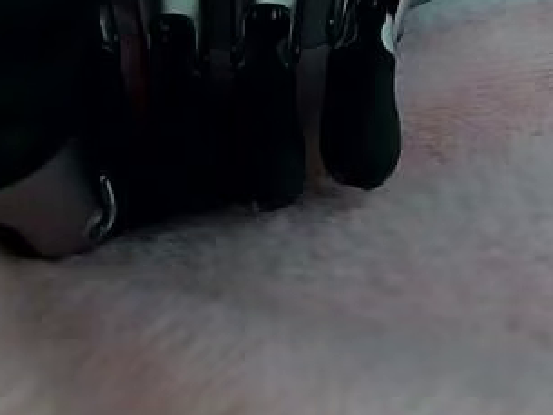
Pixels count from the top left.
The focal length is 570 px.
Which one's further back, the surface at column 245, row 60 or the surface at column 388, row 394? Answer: surface at column 245, row 60
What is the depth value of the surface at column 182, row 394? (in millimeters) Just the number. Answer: 82
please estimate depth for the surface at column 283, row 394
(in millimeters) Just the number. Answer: 84
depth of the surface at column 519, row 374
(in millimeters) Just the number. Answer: 99
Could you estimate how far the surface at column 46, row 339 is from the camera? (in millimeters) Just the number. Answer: 80
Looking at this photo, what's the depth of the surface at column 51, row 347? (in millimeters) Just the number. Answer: 80
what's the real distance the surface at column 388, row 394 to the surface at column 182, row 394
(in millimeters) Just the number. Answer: 30
